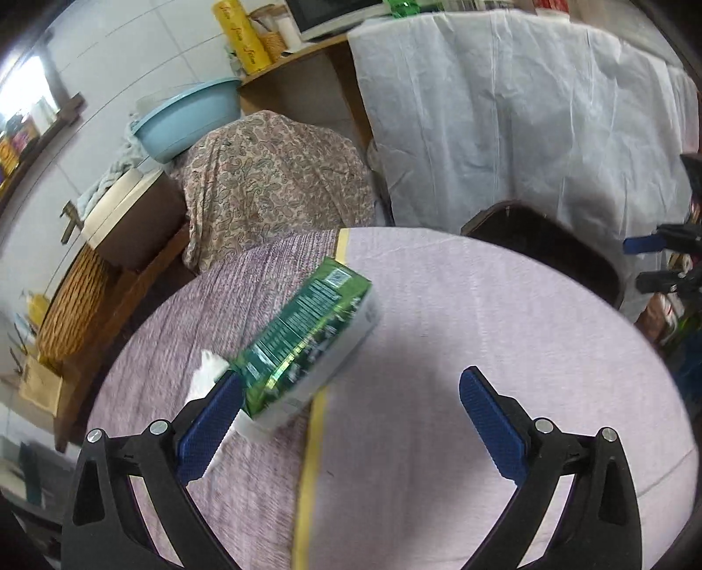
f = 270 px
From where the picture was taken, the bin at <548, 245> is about 41.5 cm away.
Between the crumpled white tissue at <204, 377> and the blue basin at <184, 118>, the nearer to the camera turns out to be the crumpled white tissue.
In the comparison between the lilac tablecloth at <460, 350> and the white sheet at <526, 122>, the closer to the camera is the lilac tablecloth.
